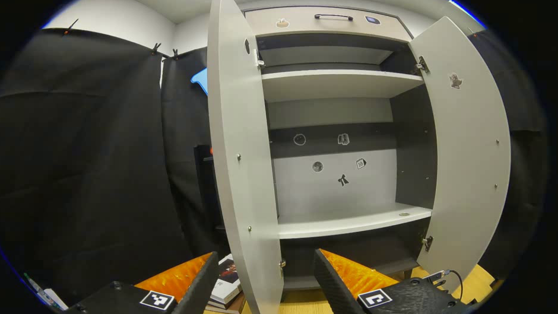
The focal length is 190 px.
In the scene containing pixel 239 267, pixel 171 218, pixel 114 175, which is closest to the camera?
pixel 239 267

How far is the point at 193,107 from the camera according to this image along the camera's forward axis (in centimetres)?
89.3

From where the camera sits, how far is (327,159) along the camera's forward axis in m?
0.656

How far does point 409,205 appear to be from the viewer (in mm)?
508

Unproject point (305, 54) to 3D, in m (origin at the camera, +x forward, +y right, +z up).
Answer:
(0.560, 0.093, 0.402)

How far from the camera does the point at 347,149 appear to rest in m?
0.652

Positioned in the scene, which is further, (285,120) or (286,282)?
(285,120)

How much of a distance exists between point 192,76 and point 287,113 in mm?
660

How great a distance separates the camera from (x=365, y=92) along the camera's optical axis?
0.565 meters

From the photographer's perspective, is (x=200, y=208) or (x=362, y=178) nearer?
(x=362, y=178)

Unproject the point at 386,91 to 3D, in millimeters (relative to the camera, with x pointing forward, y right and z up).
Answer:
(532, 362, 256)

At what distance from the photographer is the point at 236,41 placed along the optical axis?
24.3cm

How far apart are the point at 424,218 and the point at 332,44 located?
26.17 inches

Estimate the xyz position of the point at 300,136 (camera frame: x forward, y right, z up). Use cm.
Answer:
(65.6, 7.6, 8.3)

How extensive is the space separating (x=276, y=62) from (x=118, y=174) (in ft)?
2.641

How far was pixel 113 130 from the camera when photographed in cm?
56.7

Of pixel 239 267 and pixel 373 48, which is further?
pixel 373 48

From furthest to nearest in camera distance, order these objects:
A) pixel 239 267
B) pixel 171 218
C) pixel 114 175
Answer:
pixel 171 218
pixel 114 175
pixel 239 267

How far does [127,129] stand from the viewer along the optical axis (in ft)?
2.120

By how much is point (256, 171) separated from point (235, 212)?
10.4 centimetres

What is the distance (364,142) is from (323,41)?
0.421m

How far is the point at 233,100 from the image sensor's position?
211mm

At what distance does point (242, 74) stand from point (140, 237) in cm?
85.2
